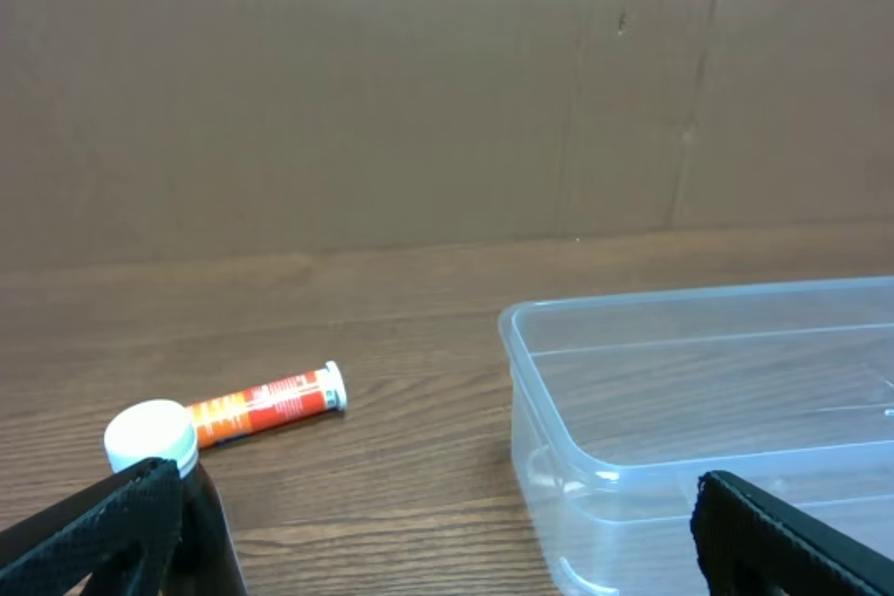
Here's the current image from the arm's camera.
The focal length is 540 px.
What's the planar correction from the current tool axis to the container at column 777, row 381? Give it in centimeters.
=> Move the gripper 22.8 cm to the right and 13.3 cm down.
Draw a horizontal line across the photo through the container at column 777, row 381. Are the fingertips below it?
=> Yes.
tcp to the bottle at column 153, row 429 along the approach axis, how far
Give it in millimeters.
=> 86 mm or so.
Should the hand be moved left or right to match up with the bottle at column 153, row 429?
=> left
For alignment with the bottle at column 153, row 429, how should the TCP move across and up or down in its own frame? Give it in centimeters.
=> The in-plane displacement from the gripper axis to the bottle at column 153, row 429 amounts to 10.4 cm to the left and 5.8 cm down.
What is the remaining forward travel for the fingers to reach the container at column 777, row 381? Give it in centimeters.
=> 22.6 cm.
